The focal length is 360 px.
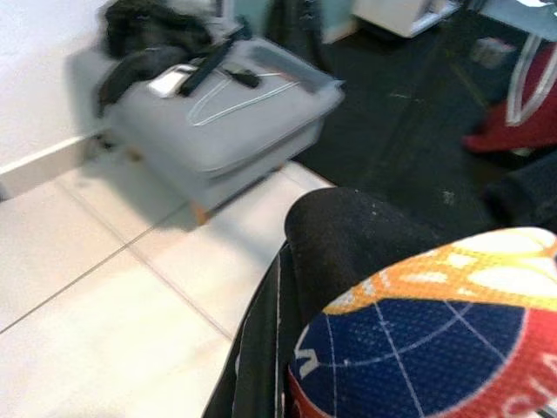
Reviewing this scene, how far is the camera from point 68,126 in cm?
101.2

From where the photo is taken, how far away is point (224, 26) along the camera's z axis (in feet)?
3.438

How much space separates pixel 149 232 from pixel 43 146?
38.2cm

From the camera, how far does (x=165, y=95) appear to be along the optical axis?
2.714ft

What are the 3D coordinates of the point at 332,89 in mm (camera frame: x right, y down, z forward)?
(141, -330, 988)

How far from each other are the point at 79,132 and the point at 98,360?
657 mm

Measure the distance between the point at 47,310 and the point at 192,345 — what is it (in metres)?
0.342

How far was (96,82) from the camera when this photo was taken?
2.920 feet

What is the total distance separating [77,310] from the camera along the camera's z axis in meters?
0.816

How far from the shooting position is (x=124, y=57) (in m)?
0.840

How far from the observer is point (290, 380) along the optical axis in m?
0.065

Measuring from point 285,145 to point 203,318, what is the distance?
484 mm

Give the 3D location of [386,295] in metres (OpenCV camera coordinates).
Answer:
(0.018, 0.015, 0.061)

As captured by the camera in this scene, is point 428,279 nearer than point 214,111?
Yes

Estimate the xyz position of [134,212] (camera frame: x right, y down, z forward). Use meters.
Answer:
(-0.425, 0.012, 1.021)

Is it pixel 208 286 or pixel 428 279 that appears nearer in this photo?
pixel 428 279

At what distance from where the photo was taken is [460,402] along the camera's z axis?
0.047 meters

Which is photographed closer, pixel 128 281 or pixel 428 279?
pixel 428 279

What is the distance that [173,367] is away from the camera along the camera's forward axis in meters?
0.769

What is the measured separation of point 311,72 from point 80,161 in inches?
29.61

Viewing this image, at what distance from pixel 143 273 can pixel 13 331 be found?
0.937 feet
